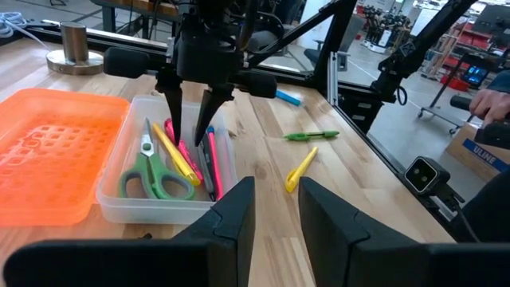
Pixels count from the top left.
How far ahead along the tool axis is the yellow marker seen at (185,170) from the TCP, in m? 0.183 m
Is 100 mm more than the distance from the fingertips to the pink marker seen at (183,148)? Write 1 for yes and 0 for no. 0
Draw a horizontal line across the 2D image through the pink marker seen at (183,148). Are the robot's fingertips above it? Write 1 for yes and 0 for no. 0
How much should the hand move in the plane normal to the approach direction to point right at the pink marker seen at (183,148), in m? Left: 0.110 m, down: 0.068 m
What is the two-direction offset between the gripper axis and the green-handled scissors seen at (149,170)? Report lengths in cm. Left: 13.4 cm, down: 7.1 cm
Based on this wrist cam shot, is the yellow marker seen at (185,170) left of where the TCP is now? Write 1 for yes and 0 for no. 1
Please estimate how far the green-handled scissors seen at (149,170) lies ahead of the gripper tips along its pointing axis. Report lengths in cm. 17.0 cm
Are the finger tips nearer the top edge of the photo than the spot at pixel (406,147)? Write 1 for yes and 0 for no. 0
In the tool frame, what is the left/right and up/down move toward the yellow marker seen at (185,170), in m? Left: 0.096 m, down: 0.077 m
